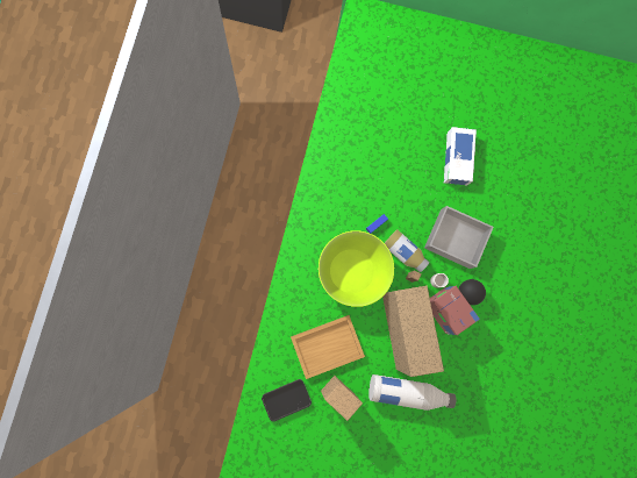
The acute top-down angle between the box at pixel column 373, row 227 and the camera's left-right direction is 39 degrees.
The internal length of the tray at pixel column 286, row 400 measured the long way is 0.092 meters.
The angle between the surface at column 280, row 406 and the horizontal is 0 degrees.
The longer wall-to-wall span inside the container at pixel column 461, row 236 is 0.103 meters.
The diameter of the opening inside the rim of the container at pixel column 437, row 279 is 0.028 meters.
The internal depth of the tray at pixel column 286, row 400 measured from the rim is 0.010 meters.
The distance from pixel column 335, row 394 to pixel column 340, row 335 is 0.154 meters.
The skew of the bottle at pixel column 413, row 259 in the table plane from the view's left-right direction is 41 degrees.
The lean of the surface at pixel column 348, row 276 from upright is 90 degrees.
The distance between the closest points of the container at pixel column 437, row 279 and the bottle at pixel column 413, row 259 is 0.029 meters.
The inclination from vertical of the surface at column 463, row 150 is 90 degrees.
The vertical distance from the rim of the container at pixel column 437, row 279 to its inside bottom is 0.021 meters.
